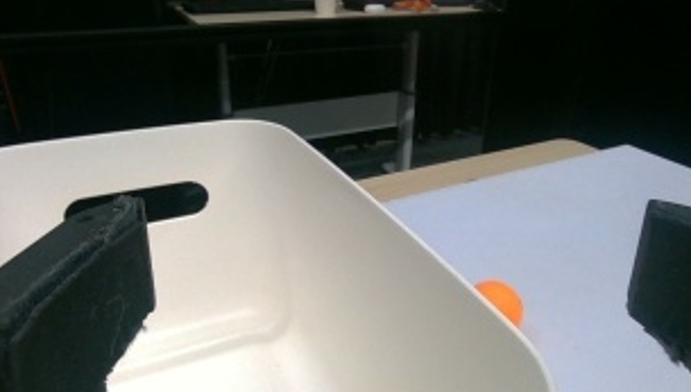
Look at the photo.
1. Point to the bin.
(241, 286)
2. What's the camera's distance to pixel (44, 39), in inches? Digits only.
37.6
